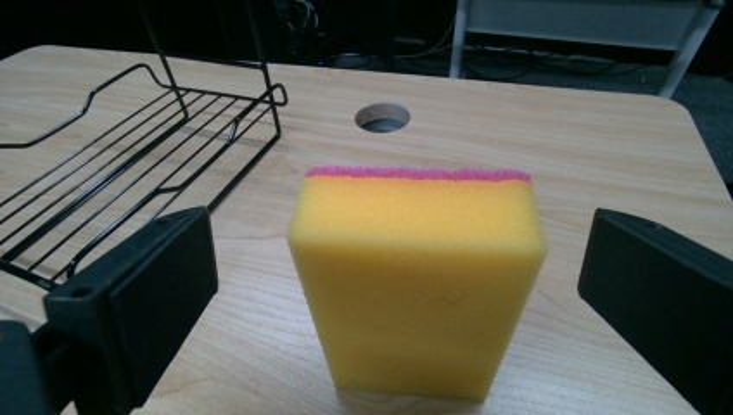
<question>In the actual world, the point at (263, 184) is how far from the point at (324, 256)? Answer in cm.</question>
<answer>I'd say 19.7 cm.</answer>
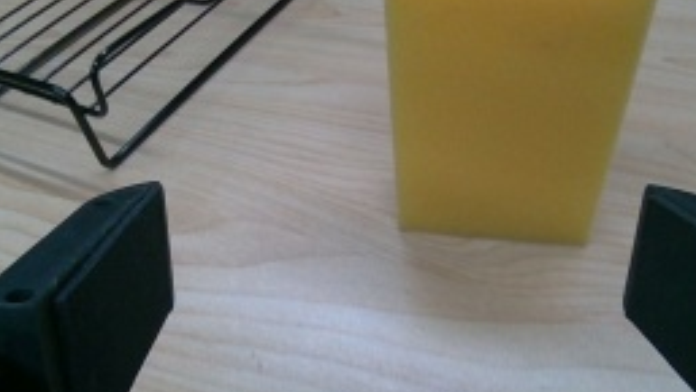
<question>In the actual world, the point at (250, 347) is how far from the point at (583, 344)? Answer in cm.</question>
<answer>I'd say 11.0 cm.</answer>
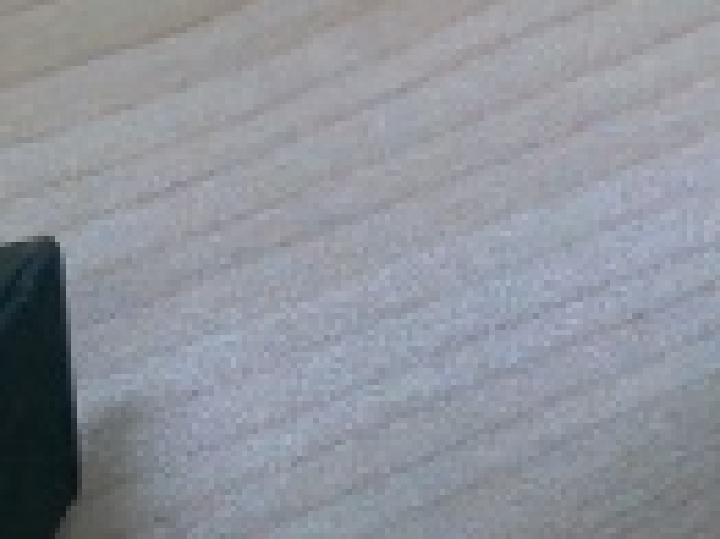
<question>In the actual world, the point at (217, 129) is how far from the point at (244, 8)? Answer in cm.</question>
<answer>I'd say 1.6 cm.</answer>
